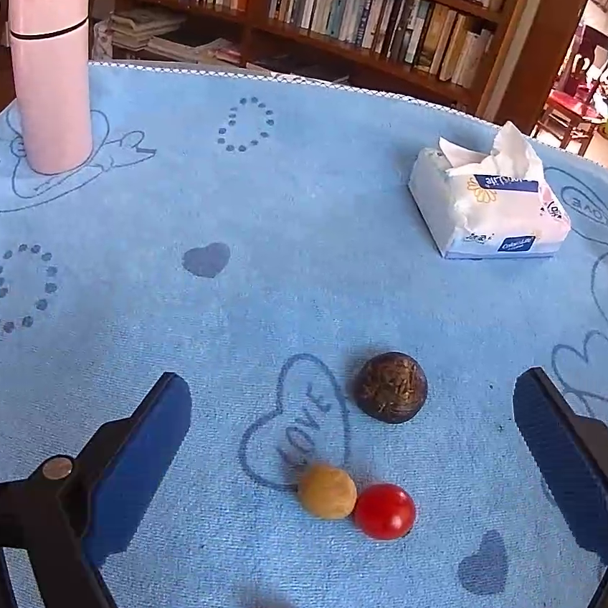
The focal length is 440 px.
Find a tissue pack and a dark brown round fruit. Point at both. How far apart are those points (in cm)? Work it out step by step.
Tissue pack: at (493, 205), depth ≈ 33.2 cm
Dark brown round fruit: at (390, 383), depth ≈ 23.0 cm
Gap across the image ≈ 14.0 cm
Depth gap = 33.2 − 23.0 = 10.2 cm
Straight-line distance = √(gap across the image² + depth gap²) = √(14.0² + 10.2²) = 17.3 cm
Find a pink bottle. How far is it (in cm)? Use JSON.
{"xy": [51, 4], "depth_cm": 21.2}
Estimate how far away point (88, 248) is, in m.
0.26
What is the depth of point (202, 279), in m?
0.27
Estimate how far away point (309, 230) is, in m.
0.33
